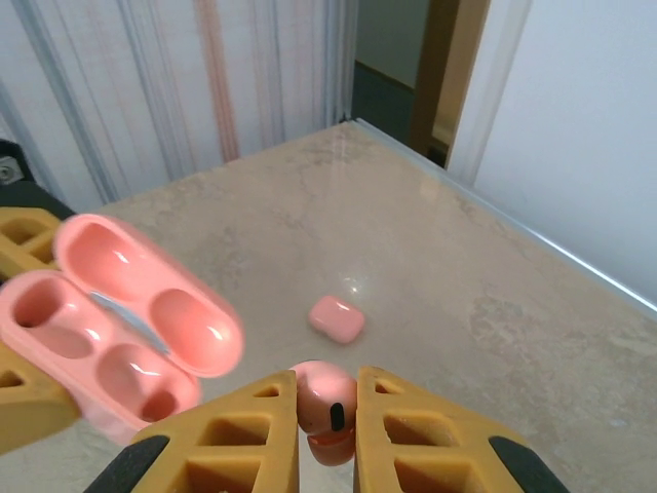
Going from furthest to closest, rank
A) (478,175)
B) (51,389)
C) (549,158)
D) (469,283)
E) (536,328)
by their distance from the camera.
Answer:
(478,175), (549,158), (469,283), (536,328), (51,389)

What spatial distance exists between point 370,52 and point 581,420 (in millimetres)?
3145

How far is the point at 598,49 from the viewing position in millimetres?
499

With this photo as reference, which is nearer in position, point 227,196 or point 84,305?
point 84,305

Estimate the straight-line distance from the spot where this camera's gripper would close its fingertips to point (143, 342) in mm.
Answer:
57

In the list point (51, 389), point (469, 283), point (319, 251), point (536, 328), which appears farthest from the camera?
point (319, 251)

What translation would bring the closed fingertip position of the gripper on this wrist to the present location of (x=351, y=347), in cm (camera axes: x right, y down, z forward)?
(2.7, 8.0, 35.0)

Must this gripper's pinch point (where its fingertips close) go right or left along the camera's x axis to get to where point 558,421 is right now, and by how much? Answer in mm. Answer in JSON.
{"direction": "right", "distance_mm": 224}

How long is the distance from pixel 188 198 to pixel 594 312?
1.898 feet

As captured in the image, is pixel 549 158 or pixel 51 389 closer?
pixel 51 389

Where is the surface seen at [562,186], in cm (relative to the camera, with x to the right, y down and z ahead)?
(35.9, -8.8, 61.1)

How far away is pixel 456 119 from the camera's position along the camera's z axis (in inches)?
28.64

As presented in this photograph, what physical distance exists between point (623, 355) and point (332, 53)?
0.666 meters

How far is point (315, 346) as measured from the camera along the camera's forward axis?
443mm

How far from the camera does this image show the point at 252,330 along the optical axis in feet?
1.501

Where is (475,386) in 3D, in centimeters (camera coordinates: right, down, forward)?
(15.3, 14.6, 41.1)

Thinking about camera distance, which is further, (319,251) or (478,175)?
(478,175)

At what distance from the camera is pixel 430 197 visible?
63.9 cm

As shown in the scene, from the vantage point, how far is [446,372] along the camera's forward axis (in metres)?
0.422

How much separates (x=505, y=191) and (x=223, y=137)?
1.692 feet

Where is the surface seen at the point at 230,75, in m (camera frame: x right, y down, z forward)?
(-0.163, -0.288, 0.688)

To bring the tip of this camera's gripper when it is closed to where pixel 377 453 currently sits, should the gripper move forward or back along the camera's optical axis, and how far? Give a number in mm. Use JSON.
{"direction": "back", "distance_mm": 34}

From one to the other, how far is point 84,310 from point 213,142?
2.210 feet

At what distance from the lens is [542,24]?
54.3 cm

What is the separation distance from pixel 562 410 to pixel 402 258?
24.4 cm

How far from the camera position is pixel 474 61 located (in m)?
0.649

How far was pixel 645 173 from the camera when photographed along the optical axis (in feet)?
1.676
